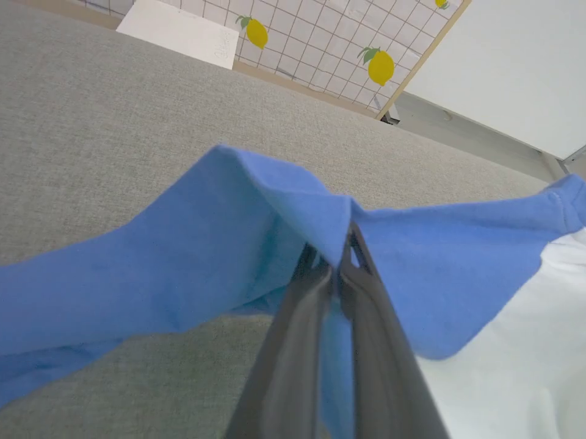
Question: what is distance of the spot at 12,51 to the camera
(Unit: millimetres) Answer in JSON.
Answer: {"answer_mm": 232}

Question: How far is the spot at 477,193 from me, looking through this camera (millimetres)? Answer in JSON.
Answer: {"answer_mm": 364}

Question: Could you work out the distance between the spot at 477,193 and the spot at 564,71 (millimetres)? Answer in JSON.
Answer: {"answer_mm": 1093}

